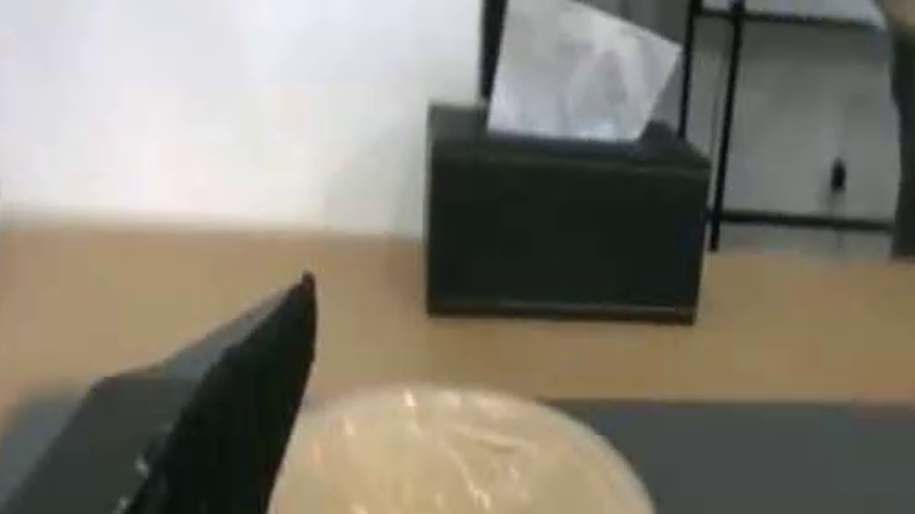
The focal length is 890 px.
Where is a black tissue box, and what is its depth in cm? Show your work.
Pixel: (548, 229)
Edges: (427, 209), (705, 219)
Size in pixels = √((705 − 427)² + (219 − 209)²) = 278 px
Real size ≈ 19.8 cm
Depth = focal length × real size / size in pixels = 890 × 19.8 / 278 = 63.4 cm
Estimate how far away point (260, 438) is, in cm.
10.9
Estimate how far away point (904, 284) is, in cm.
80.4
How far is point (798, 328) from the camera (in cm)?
68.8
